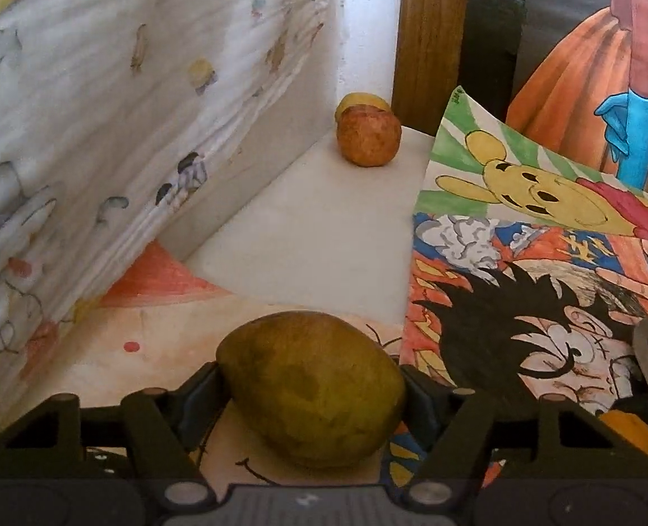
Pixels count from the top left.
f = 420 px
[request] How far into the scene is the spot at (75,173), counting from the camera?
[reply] 11.3 centimetres
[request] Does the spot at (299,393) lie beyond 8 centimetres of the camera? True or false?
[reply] true
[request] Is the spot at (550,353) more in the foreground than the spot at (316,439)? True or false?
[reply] false
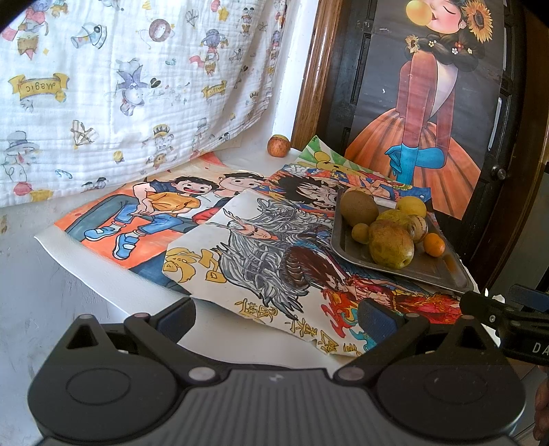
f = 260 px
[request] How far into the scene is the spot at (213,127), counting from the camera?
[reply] 44.2 centimetres
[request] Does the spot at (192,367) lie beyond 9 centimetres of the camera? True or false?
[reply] false
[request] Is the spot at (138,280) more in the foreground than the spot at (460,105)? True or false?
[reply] true
